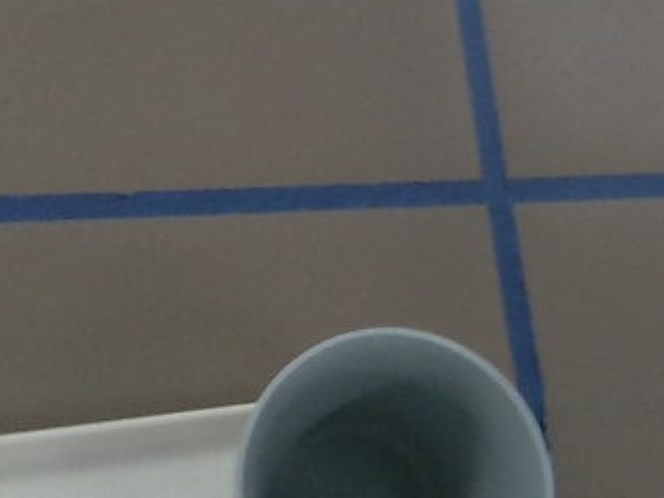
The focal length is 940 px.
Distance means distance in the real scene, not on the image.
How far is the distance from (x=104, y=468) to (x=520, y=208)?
170 mm

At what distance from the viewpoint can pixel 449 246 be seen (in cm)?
33.7

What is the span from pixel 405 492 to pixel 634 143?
16.0cm

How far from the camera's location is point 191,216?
33.1 centimetres

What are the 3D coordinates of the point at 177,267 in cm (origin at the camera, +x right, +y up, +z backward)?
(-5.3, -0.6, -32.5)

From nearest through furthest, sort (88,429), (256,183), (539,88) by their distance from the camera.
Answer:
(88,429) < (256,183) < (539,88)

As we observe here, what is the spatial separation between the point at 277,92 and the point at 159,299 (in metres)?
0.089

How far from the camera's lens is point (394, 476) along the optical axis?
0.994 feet

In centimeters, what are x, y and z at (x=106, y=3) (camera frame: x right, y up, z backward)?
(-8.3, 9.1, -35.5)

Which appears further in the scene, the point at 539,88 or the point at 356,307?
the point at 539,88

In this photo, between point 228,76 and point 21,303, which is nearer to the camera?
point 21,303

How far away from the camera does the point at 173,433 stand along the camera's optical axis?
0.987ft

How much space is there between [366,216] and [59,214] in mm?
106

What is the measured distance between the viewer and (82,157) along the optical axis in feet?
1.097

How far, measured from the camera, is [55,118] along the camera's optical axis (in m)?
0.338

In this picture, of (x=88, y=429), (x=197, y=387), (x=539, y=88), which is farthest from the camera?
(x=539, y=88)

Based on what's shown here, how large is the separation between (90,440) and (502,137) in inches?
7.14

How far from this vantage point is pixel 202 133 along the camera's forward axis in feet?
1.121

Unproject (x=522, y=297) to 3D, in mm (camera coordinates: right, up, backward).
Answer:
(68, -17, -333)

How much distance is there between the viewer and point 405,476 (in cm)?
30.3

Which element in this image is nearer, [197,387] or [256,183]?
[197,387]

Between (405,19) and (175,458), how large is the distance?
18.5 centimetres

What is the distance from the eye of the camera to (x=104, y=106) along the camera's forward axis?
13.44 inches
